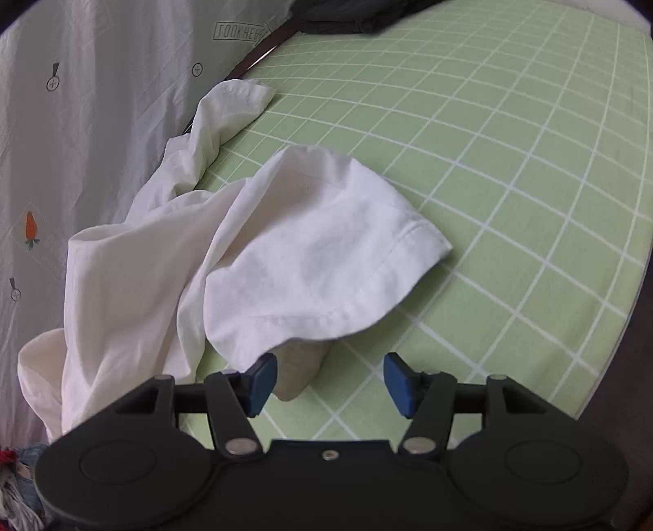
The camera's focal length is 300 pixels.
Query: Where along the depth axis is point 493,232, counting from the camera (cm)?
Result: 17.7
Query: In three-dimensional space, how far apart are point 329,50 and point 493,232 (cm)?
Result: 42.5
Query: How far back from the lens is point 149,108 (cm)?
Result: 42.2
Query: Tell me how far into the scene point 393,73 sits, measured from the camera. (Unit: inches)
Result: 11.4
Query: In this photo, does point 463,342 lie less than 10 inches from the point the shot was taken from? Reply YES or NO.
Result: YES
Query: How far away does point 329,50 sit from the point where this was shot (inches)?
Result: 15.4
